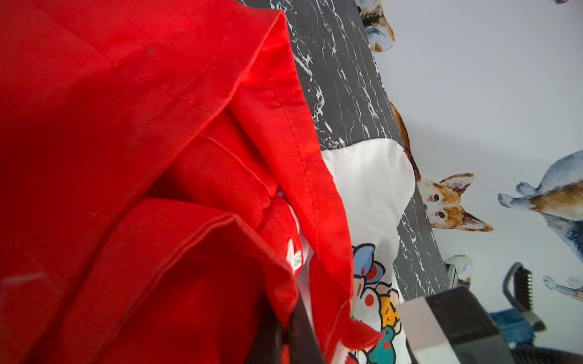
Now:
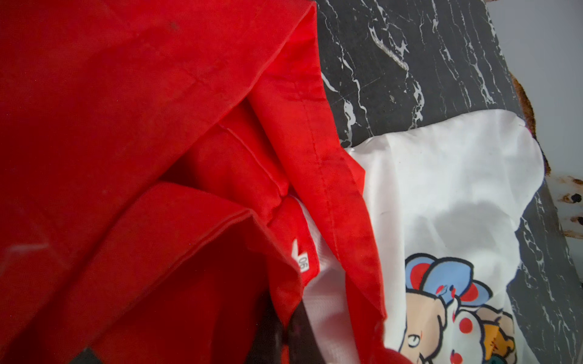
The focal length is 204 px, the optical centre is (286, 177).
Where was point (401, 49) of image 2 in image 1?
[306, 59]
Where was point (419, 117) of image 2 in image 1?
[320, 113]
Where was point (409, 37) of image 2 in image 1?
[313, 53]
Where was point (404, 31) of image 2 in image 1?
[309, 48]
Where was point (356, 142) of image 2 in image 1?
hidden
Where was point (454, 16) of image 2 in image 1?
[348, 50]
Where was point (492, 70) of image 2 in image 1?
[377, 95]
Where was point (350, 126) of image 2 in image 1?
hidden
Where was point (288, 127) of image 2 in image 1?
moved
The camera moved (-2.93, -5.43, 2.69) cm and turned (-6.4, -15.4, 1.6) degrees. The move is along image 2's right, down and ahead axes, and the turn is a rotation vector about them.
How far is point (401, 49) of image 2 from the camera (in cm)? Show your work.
In image 1: (306, 59)
Lens distortion: small, but non-square pixels can throw off triangulation
Depth ≈ 21.9 cm
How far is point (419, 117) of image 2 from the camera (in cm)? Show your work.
In image 1: (320, 113)
Lens distortion: small
Without the rotation = (320, 113) rotated by (6.4, 15.4, -1.6) degrees = (381, 78)
Parallax in y = 78 − 117 = -39 px
Pixels from centre = 78 − 177 = -99 px
Depth = (focal length × move down − pixels from centre × move ahead) ÷ parallax = (204 × (-5.43) − (-99) × 2.69) ÷ (-39) = (-1107.72 − (-266.31)) ÷ (-39) = -841.41 ÷ (-39) = 21.6 cm
